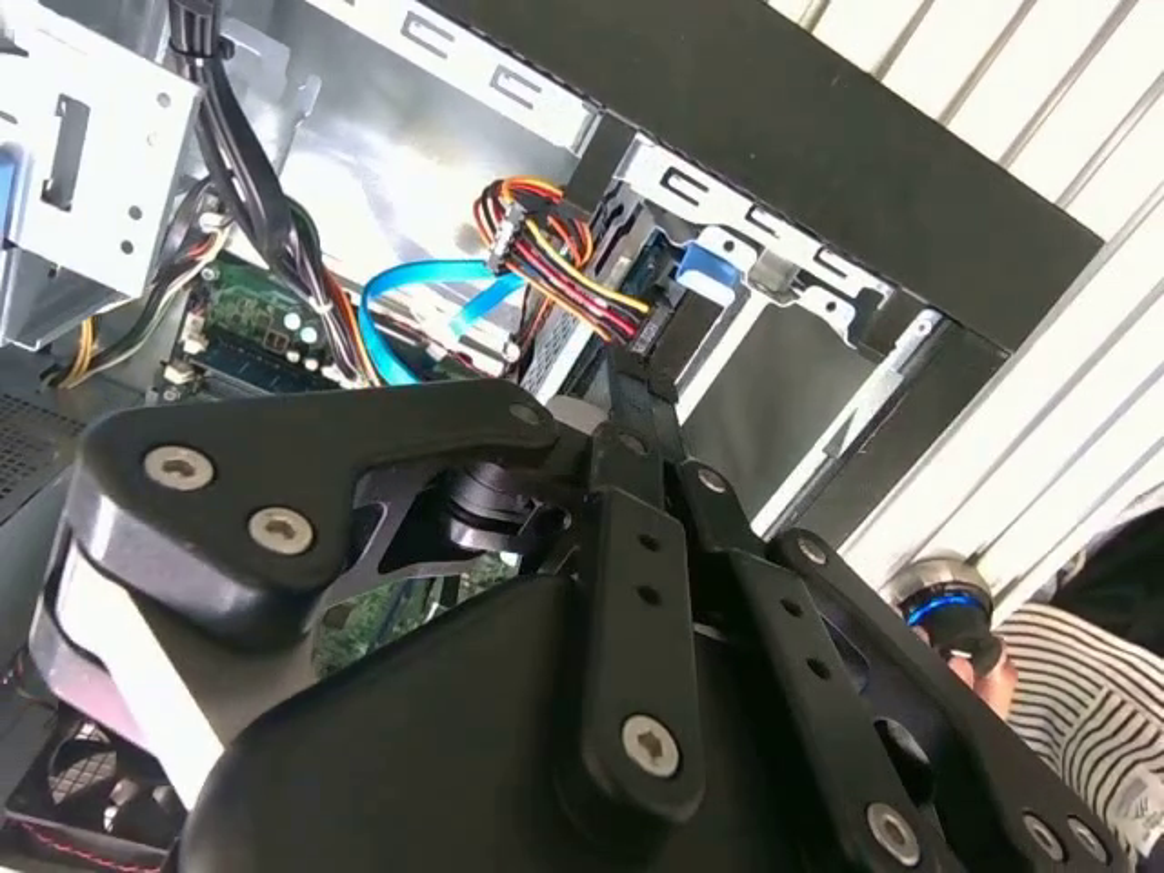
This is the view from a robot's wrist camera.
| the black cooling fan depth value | 340 millimeters |
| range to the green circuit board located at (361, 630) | 452 millimeters |
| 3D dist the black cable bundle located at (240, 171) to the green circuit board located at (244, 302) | 144 millimeters |
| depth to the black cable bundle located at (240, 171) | 216 millimeters |
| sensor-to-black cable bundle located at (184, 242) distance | 299 millimeters |
